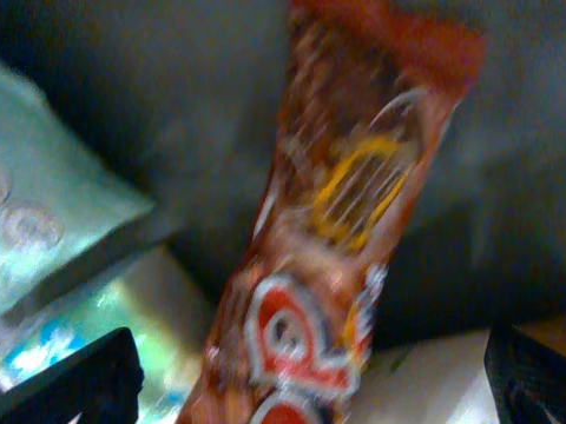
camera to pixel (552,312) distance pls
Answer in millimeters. 112 mm
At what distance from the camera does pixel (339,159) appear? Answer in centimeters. 8.6 cm
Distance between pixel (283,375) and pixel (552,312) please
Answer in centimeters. 8.5 cm
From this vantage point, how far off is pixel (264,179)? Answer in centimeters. 11.6 cm
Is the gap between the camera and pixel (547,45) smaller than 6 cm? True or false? False
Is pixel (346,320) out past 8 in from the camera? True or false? False
